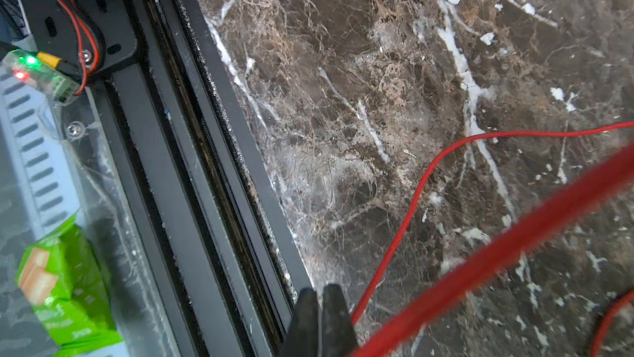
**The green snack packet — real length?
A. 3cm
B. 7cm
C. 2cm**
B

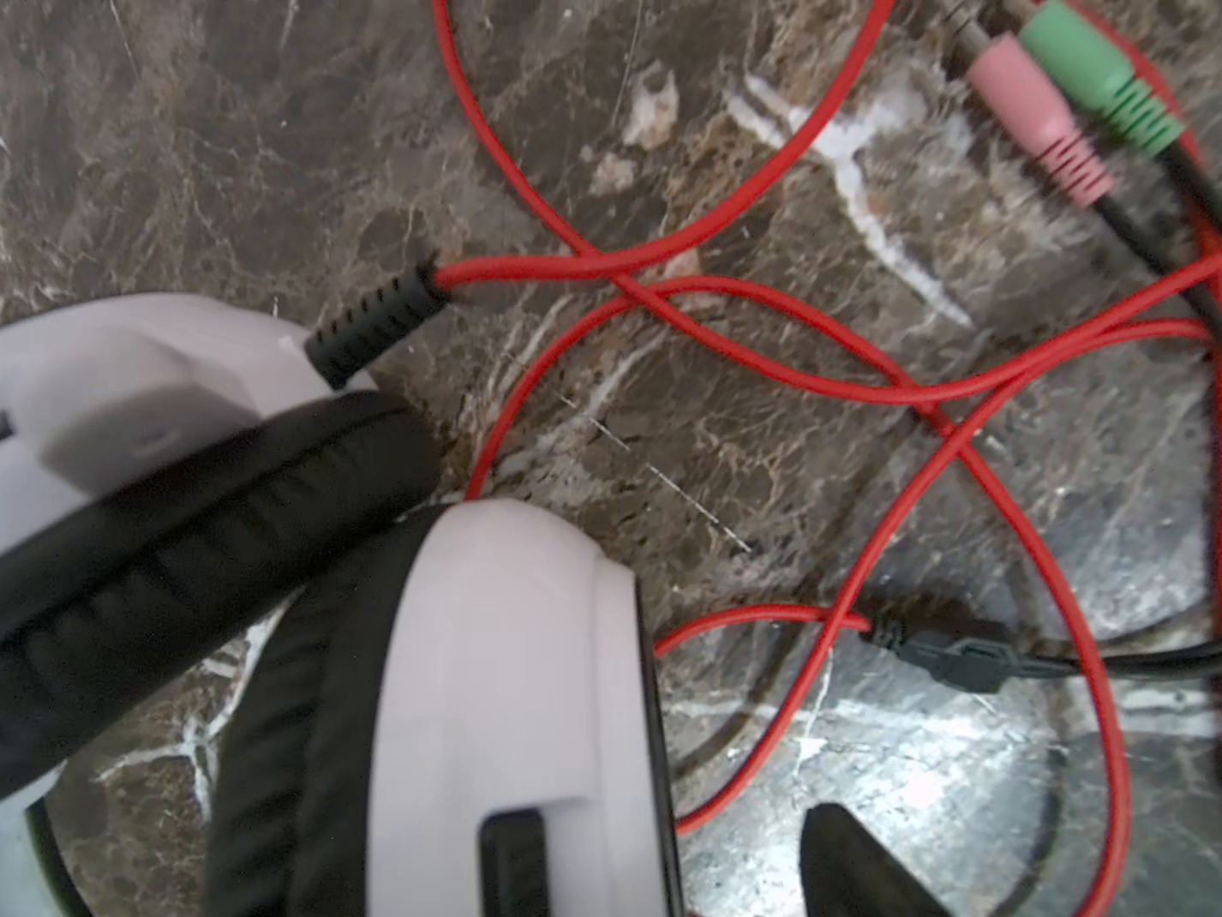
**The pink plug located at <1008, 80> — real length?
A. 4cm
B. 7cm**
A

